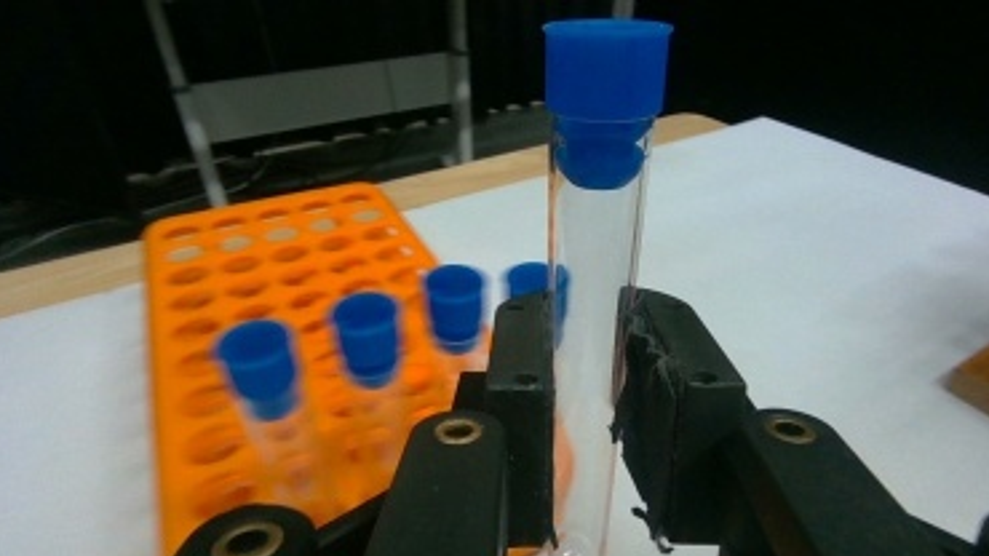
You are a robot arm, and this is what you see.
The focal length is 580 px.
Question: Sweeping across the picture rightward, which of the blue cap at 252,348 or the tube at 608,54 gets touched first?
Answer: the blue cap

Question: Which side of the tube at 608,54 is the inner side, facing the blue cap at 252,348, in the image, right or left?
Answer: left

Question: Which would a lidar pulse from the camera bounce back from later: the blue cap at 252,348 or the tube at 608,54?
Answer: the blue cap

